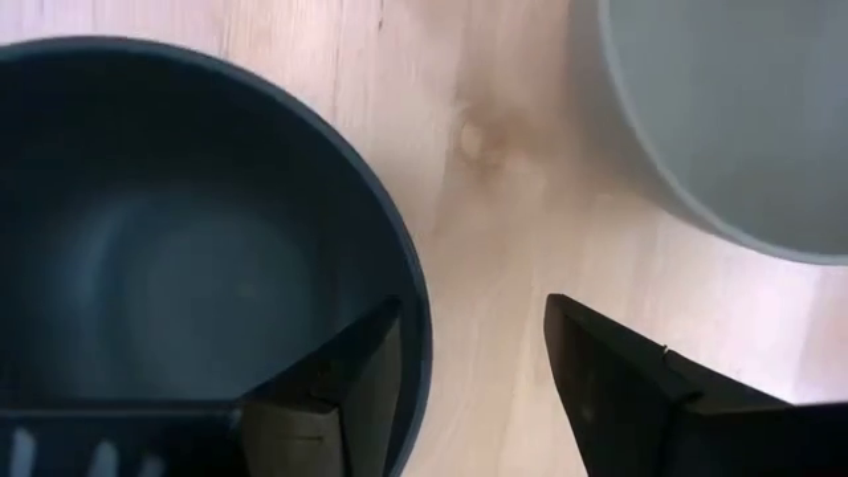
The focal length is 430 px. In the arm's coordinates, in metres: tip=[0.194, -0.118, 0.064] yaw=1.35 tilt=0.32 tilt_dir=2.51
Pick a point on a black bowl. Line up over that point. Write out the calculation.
Black bowl: at (204, 237)
Going straight down, the gripper lands at: (428, 275)
Offset right in the image ≈ -0.091 m
Offset up in the image ≈ 0.017 m
Image right, in the arm's axes = (cos(yaw), sin(yaw)) = (cos(1.35), sin(1.35)) = (0.219, 0.976)
Image up, in the arm's axes = (-sin(yaw), cos(yaw)) = (-0.976, 0.219)
Move = offset right * image right + offset up * image up = -0.091 * (0.219, 0.976) + 0.017 * (-0.976, 0.219) = (-0.037, -0.085) m
New position = tip + move = (0.194, -0.118) + (-0.037, -0.085) = (0.157, -0.203) m
Length of the move = sqrt((-0.037)^2 + (-0.085)^2) = 0.093 m
Lined up before moving (within 0.02 m)? 0.093 >= 0.02, so no
